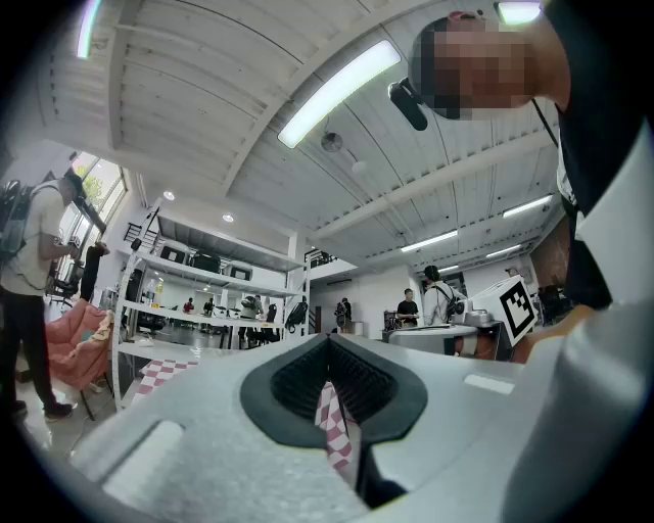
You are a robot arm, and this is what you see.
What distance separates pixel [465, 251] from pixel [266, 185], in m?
6.835m

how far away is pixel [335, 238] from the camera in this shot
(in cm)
404.9cm

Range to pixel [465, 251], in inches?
186.0in

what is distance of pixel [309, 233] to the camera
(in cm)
350.0cm

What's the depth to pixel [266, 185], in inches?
92.6in

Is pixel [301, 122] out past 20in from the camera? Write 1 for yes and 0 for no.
1

